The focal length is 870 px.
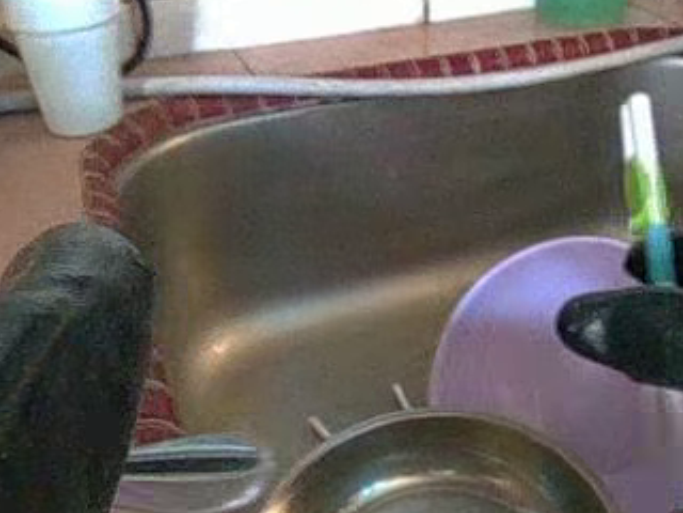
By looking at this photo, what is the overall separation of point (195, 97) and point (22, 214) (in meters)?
0.14

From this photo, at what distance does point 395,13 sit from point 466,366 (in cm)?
25.9

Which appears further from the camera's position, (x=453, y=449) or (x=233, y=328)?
(x=233, y=328)

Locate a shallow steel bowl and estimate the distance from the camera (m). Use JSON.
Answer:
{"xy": [425, 511], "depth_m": 0.383}

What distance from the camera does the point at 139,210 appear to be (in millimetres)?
420

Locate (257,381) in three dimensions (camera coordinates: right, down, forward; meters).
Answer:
(-0.046, 0.069, 0.477)

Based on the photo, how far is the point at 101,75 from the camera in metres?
0.42

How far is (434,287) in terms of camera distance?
21.34 inches

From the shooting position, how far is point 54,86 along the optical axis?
1.367 feet

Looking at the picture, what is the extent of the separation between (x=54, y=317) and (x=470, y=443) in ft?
1.14

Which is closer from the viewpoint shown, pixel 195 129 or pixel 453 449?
pixel 453 449

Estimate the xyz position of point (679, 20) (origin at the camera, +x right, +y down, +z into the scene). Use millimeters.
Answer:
(234, -163, 581)

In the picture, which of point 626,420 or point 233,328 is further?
point 233,328

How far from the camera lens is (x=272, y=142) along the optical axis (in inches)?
18.82

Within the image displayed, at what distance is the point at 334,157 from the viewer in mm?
495

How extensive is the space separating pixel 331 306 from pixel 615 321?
0.28m

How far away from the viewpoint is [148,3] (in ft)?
1.59

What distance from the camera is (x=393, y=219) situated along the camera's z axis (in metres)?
0.53
